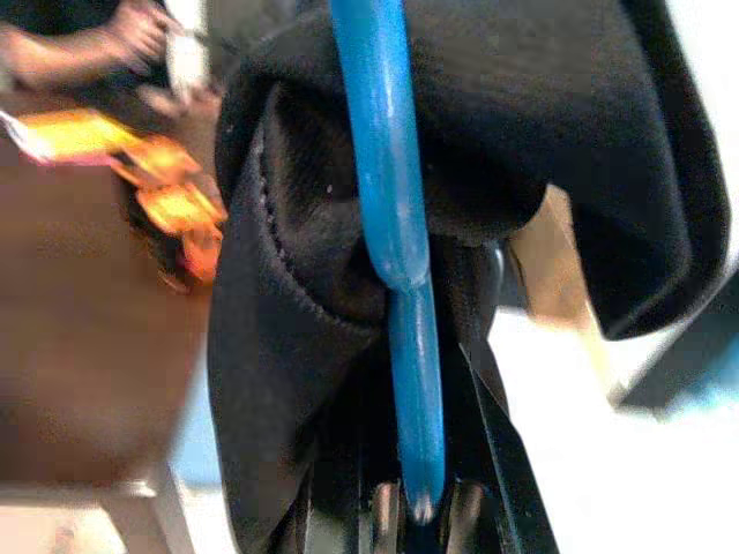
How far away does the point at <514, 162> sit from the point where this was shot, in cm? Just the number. 6.2
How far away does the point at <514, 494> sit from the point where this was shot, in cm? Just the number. 6.2
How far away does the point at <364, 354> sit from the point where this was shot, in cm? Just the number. 7.6
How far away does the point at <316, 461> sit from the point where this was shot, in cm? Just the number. 7.0
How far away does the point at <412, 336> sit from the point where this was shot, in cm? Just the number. 6.3
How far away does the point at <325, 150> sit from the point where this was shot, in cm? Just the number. 6.8
